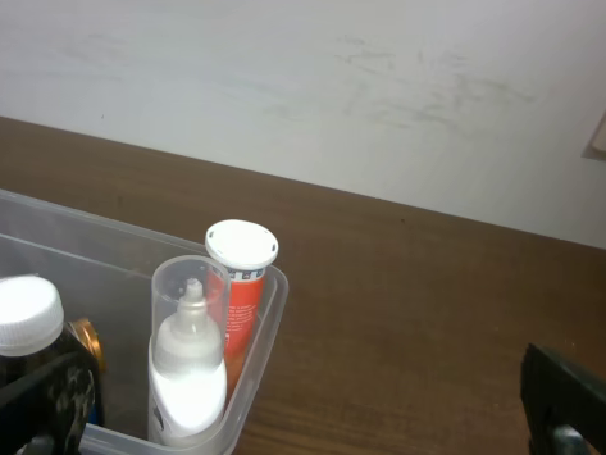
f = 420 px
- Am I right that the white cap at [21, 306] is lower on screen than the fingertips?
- No
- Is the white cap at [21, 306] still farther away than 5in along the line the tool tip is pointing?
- No
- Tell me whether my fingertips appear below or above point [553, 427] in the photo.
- Above
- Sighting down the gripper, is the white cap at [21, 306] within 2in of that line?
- No
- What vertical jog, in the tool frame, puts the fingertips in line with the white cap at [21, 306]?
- Down: 1.3in
